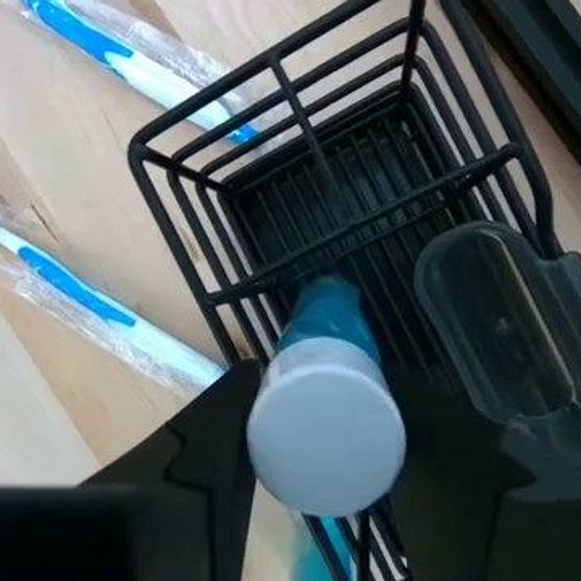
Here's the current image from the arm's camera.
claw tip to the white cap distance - 1.5 inches
